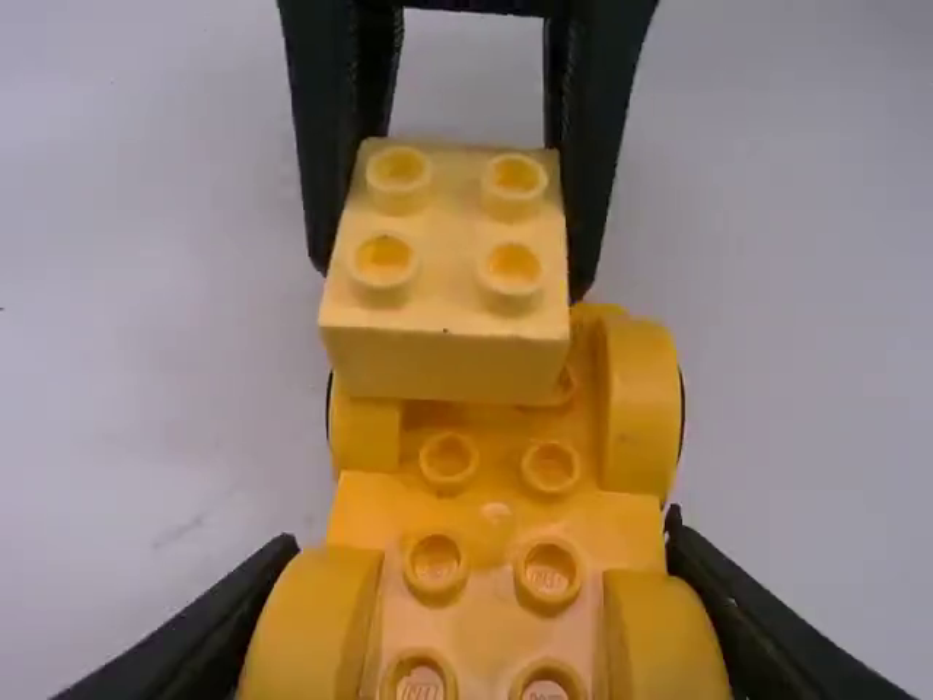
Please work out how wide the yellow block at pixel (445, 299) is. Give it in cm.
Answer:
3.1 cm.
